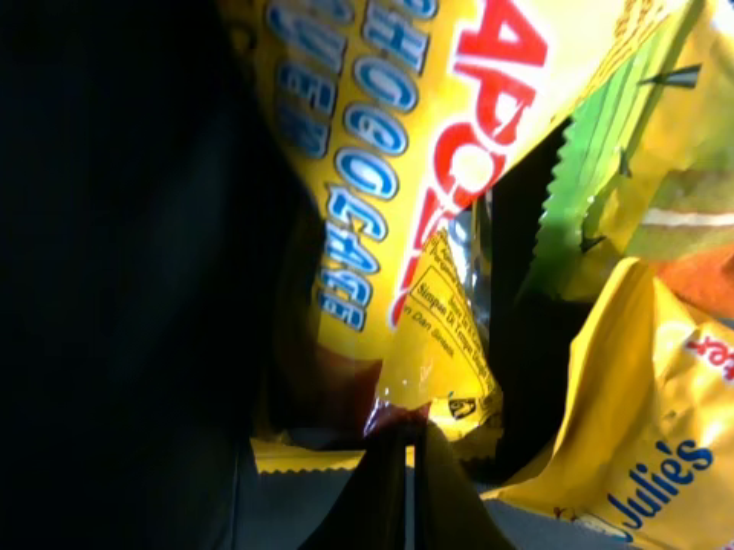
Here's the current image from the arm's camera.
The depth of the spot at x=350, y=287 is 7.5 cm.
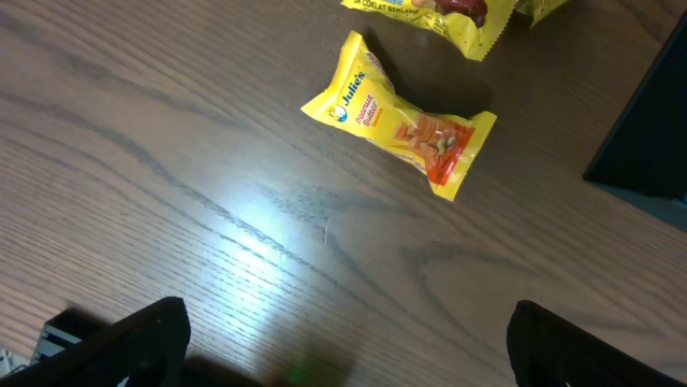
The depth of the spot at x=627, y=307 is 27.7 cm.
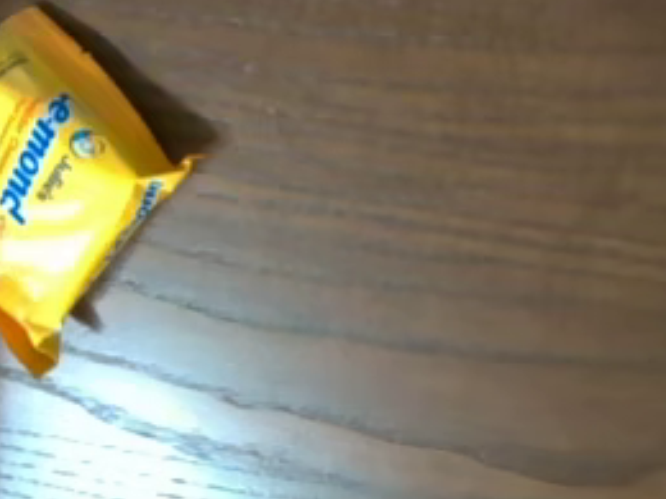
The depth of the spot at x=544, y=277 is 23.1 cm.
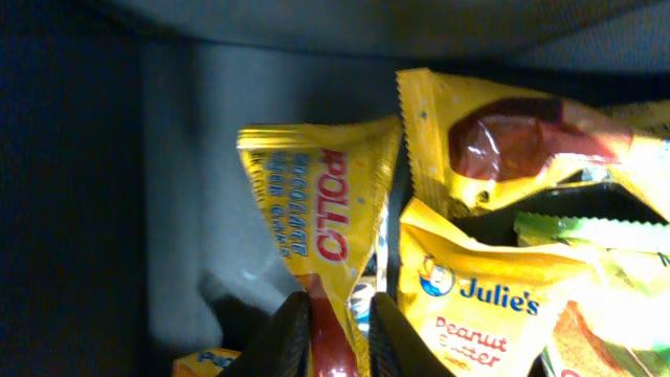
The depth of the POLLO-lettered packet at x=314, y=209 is 9.5 cm.
